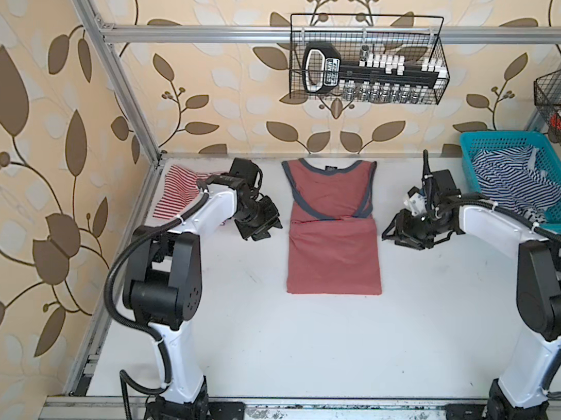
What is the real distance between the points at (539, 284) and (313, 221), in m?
0.616
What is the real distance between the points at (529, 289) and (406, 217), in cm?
36.5
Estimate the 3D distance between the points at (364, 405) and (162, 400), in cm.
40.0
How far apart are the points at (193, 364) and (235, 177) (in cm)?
36.1
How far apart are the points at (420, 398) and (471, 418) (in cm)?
10.0
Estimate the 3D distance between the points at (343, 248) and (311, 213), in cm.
14.6
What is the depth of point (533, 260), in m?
0.516
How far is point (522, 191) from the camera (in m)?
1.098
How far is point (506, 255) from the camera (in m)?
0.598
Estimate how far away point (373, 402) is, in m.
0.784
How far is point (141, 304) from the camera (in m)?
0.528
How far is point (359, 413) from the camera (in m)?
0.776
